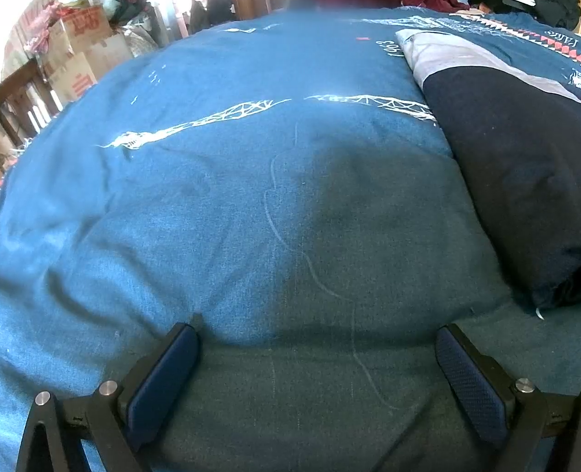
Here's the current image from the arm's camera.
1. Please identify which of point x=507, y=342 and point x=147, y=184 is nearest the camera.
Point x=507, y=342, I think.
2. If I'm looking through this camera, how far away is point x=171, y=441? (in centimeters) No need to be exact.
Maybe 7 centimetres.
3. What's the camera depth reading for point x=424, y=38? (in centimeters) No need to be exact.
It's about 25 centimetres away.
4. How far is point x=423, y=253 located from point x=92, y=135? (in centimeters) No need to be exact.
About 38 centimetres apart.
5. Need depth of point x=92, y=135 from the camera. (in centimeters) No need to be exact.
Estimated at 28 centimetres.
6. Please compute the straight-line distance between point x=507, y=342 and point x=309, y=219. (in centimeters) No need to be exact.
Looks like 10 centimetres.
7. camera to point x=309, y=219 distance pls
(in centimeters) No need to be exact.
It's about 13 centimetres away.
